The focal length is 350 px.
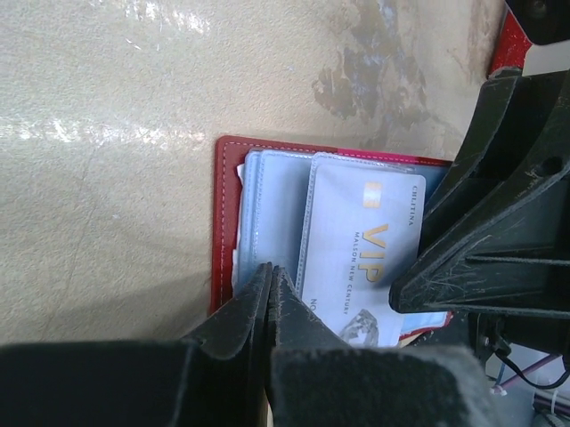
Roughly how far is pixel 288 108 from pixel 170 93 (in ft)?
0.19

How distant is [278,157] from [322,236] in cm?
3.8

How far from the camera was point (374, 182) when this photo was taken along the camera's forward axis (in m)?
0.15

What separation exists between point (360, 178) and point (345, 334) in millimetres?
72

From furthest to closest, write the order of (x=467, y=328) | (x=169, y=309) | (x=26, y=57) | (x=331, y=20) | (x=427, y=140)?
(x=467, y=328) > (x=427, y=140) > (x=331, y=20) > (x=169, y=309) > (x=26, y=57)

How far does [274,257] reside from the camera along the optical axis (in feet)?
0.50

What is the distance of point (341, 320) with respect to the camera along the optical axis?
156 millimetres

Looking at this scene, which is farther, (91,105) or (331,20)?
(331,20)

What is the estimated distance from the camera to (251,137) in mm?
152

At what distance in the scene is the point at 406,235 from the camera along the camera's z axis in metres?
0.15

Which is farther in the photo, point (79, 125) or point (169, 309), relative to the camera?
point (169, 309)

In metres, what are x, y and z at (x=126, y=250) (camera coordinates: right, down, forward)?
(-0.057, 0.012, 0.119)

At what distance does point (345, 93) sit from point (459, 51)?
0.561ft

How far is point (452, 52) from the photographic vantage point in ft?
0.94

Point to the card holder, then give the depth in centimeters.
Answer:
(222, 222), 14.4 centimeters

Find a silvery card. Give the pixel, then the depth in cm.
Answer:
(355, 241), 15.0 cm

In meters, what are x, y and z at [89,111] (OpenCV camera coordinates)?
(-0.063, -0.033, 0.108)

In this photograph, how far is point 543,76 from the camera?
15.7cm

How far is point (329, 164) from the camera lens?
0.464 ft
